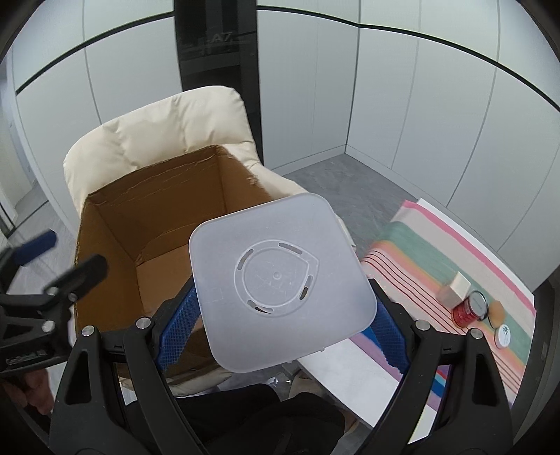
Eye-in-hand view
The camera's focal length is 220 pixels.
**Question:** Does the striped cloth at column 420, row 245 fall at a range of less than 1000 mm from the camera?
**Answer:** yes

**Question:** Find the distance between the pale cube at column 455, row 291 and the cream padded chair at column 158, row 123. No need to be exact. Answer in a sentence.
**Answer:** Between the pale cube at column 455, row 291 and the cream padded chair at column 158, row 123, the distance is 741 mm.

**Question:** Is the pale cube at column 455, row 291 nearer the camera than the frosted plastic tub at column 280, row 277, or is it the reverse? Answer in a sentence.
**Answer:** Comparing the pale cube at column 455, row 291 with the frosted plastic tub at column 280, row 277, the nearer to the camera is the frosted plastic tub.

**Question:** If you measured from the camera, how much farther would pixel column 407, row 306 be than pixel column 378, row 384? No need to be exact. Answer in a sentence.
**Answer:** Behind pixel column 378, row 384, at a greater camera distance, sits pixel column 407, row 306, by 88 mm.

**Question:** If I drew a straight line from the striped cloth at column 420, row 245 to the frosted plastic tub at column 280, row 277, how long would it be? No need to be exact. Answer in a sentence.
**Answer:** The distance separating the striped cloth at column 420, row 245 and the frosted plastic tub at column 280, row 277 is roughly 453 mm.

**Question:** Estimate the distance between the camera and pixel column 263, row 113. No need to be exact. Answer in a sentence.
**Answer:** The z-distance from the camera to pixel column 263, row 113 is 1027 mm.

